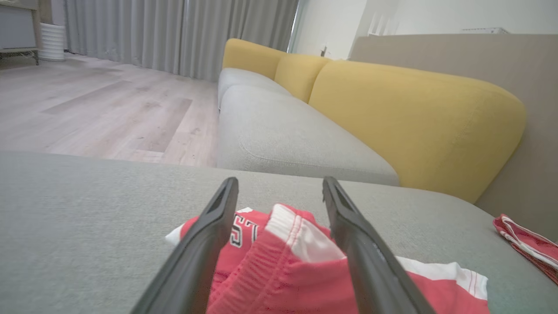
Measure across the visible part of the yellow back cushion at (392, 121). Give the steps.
Physical size ~ 112.6 cm
Endpoints: (308, 102), (513, 150)
Size in pixels = sqrt((513 - 308)**2 + (150 - 102)**2) = 211 px
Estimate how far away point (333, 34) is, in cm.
198.3
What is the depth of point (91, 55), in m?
2.819
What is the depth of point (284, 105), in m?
1.045
